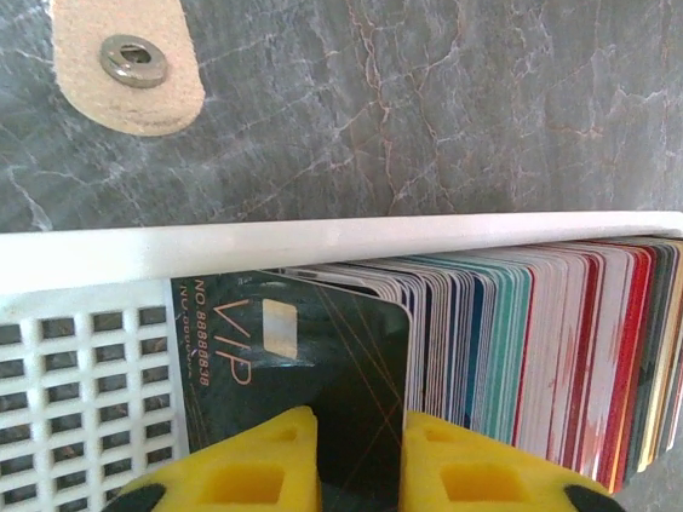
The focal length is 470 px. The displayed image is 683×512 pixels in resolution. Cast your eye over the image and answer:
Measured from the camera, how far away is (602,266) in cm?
12.3

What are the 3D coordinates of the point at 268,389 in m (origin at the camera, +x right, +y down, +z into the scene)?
(-0.015, 0.027, 0.096)

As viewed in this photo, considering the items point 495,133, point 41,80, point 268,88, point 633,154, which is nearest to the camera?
point 41,80

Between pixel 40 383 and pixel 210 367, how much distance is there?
3.5cm

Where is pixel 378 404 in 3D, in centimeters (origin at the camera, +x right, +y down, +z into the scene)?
(0.6, 2.6, 8.1)

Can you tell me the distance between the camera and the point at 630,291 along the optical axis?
13.4 cm

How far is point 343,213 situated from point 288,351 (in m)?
0.058

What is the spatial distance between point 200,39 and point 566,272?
0.103m

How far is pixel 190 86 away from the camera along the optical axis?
0.082 meters

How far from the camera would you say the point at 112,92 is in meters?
0.074

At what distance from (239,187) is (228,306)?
0.035m

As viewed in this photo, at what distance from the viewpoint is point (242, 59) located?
4.52 inches

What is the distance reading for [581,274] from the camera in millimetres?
117

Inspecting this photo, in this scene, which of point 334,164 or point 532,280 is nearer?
point 532,280

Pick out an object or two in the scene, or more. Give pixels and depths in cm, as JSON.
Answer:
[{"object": "dark card", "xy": [334, 334], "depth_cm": 8.3}, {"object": "cards", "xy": [552, 345], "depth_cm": 11.7}]

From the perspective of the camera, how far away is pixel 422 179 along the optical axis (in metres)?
0.151

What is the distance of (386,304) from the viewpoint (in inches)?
3.03

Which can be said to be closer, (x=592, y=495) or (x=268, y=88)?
(x=592, y=495)
